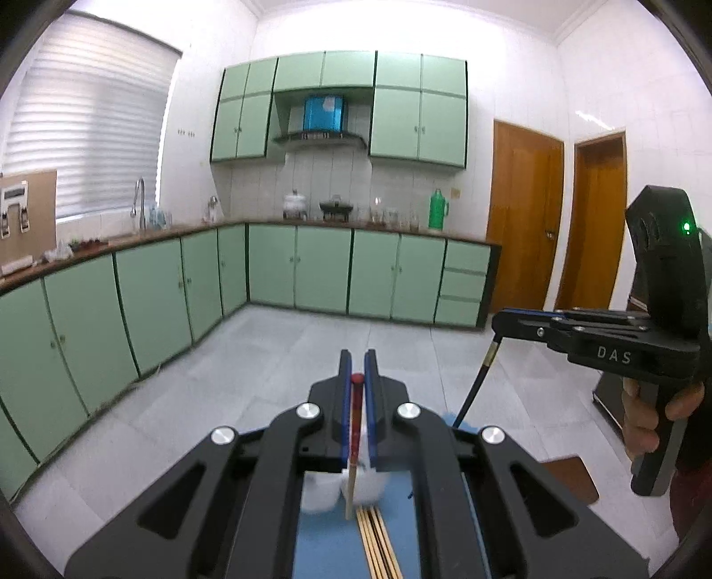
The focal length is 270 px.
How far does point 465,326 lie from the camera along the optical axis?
2.23 m

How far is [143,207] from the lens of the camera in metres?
1.39

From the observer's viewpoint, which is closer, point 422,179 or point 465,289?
point 465,289

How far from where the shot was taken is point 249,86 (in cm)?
191.5

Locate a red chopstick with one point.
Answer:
[355,428]

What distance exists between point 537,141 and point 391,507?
3193mm

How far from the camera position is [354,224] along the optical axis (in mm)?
2170

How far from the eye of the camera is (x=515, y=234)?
2.44 m

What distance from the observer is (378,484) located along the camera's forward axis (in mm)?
324

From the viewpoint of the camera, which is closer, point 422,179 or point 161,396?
point 161,396

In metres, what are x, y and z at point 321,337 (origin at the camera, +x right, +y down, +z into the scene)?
(-0.263, 0.331, 1.987)

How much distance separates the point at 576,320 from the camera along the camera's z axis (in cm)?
15.3

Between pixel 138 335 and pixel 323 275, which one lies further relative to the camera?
pixel 323 275

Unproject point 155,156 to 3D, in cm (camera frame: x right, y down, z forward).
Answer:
(-158.2, -106.7, 150.7)

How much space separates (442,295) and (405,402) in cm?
218.1

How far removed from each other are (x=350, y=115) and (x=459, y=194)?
1.35m

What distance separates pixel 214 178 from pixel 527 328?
9.702ft

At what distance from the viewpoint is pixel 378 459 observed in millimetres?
66

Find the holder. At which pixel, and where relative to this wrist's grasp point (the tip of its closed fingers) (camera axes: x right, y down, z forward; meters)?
[318,490], offset (-0.050, 0.221, 0.153)
